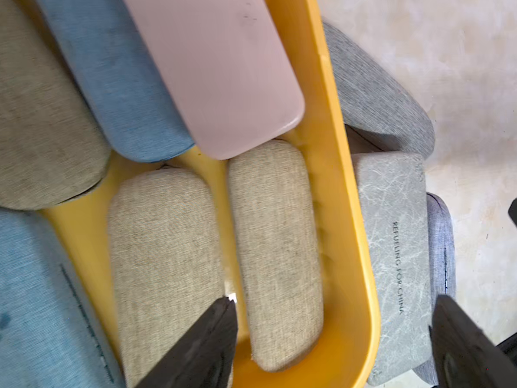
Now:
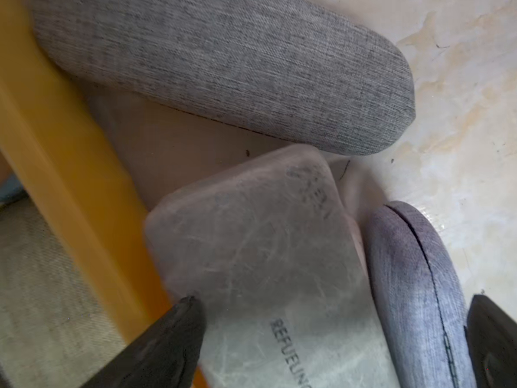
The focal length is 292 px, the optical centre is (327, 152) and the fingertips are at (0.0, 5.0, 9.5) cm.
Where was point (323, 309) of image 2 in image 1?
[412, 223]
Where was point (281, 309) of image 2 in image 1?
[398, 217]
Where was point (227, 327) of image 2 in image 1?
[378, 218]
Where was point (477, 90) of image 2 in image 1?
[449, 147]
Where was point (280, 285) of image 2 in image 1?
[400, 205]
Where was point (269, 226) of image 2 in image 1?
[402, 177]
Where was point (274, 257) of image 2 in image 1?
[401, 191]
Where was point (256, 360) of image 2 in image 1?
[384, 239]
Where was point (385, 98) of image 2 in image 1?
[426, 138]
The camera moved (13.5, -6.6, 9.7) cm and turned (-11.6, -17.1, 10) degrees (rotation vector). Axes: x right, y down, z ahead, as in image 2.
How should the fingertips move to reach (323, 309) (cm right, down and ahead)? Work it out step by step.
In image 1: (412, 223)
Lens distortion: small
With the camera's turn undone = (412, 223) rotated by (11.6, 17.1, -10) degrees = (523, 142)
Parallax in x = 523 − 323 = 200 px
Pixels from centre = 523 − 327 = 196 px
Depth = (focal length × move right − pixels from centre × move ahead) ÷ parallax = (292 × 13.5 − 196 × 9.7) ÷ 200 = (3942 − 1901.2) ÷ 200 = 2040.8 ÷ 200 = 10.2 cm
Right of the camera ≈ -0.2 cm
Down from the camera ≈ 5.1 cm
From the fingertips = (right, down, depth) − fingertips = (-0.2, 5.1, 10.2) − (0.0, 5.0, 9.5) = (-0.2, 0.1, 0.7) cm
Between the fingers? maybe
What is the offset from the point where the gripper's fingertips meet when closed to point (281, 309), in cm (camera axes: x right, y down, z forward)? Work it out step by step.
In image 1: (398, 217)
Lens distortion: small
With the camera's turn undone = (398, 217) rotated by (11.6, 17.1, -10) degrees = (504, 138)
Parallax in x = 504 − 281 = 223 px
Pixels from centre = 504 − 327 = 177 px
Depth = (focal length × move right − pixels from centre × move ahead) ÷ parallax = (292 × 13.5 − 177 × 9.7) ÷ 223 = (3942 − 1716.9) ÷ 223 = 2225.1 ÷ 223 = 10.0 cm
Right of the camera ≈ -1.6 cm
Down from the camera ≈ 5.0 cm
From the fingertips = (right, down, depth) − fingertips = (-1.6, 5.0, 10.0) − (0.0, 5.0, 9.5) = (-1.6, 0.0, 0.5) cm
Between the fingers? yes
